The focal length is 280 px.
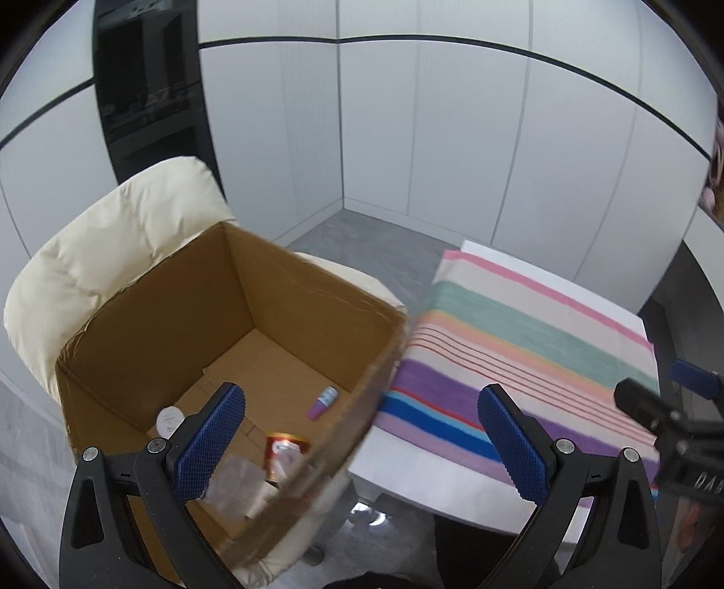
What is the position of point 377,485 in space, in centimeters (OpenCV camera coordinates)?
(2.0, 21.0, 27.6)

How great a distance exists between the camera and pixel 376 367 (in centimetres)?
19.5

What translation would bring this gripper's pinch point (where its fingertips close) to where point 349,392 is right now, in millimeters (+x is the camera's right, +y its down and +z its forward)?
(-16, 96, 274)

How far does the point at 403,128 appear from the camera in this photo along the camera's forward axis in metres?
1.11

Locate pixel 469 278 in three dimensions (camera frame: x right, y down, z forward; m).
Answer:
(0.213, -0.053, 0.514)

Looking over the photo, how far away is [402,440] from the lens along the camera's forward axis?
12.27 inches

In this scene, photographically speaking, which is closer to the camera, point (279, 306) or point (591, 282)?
point (279, 306)

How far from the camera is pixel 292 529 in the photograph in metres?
0.26

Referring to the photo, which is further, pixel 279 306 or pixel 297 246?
pixel 297 246

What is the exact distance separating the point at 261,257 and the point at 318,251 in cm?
105.5

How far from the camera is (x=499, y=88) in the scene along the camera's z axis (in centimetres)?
74.3

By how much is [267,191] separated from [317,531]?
1.21 meters

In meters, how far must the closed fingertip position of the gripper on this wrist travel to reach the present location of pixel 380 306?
0.12

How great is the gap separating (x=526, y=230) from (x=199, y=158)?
1386 mm

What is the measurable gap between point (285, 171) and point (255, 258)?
100.5cm

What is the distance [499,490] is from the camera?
0.26 metres

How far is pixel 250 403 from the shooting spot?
0.38 metres

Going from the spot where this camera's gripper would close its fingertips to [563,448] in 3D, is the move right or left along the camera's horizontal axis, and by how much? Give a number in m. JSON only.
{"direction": "right", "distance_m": 0.060}

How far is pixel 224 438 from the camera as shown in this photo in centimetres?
8.4

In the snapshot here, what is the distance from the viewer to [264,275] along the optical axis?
34.3 cm

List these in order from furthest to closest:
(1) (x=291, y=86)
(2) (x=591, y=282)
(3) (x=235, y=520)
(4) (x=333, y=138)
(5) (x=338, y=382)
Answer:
(4) (x=333, y=138) → (2) (x=591, y=282) → (1) (x=291, y=86) → (5) (x=338, y=382) → (3) (x=235, y=520)

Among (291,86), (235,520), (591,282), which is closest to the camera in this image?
(235,520)

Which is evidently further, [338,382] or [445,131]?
[445,131]

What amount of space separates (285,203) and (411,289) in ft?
2.35

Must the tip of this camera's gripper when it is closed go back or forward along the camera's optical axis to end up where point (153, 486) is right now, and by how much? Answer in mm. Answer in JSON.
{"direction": "back", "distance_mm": 87}

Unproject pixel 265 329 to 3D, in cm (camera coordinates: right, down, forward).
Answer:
(-16.2, 4.1, 45.4)

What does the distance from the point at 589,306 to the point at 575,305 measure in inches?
1.85
